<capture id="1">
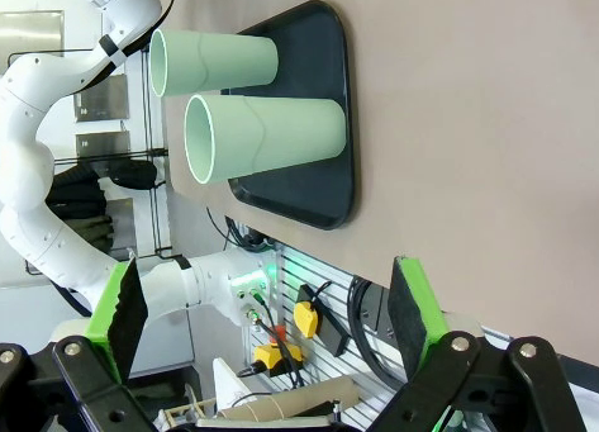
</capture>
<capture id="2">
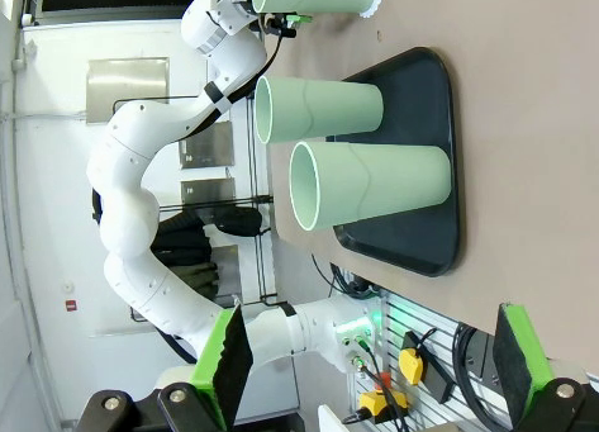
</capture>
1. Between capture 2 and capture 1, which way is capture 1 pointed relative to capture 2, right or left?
right
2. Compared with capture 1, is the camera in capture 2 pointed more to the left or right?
left
